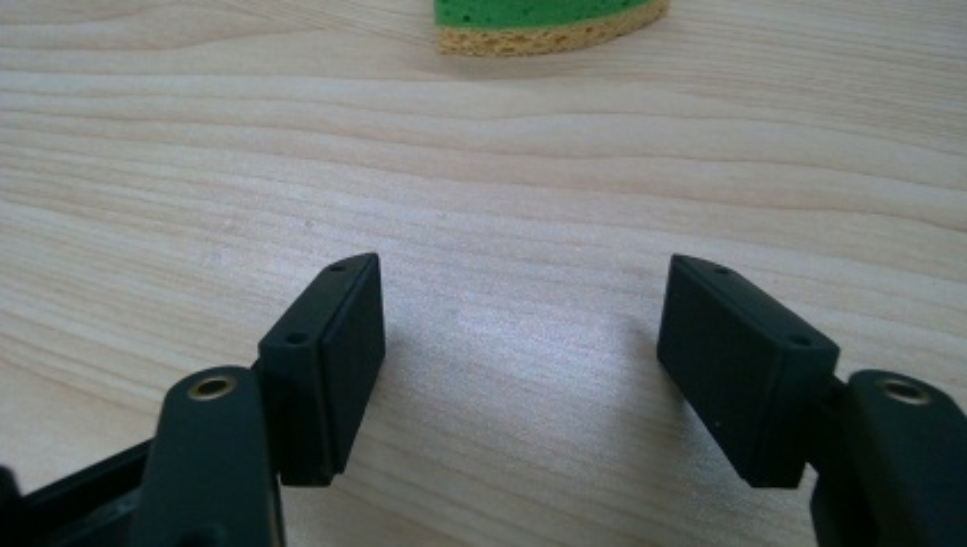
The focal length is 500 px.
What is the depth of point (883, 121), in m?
0.142
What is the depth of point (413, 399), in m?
0.102
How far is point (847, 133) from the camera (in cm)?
14.0
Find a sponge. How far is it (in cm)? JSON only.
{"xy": [489, 28], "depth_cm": 14.5}
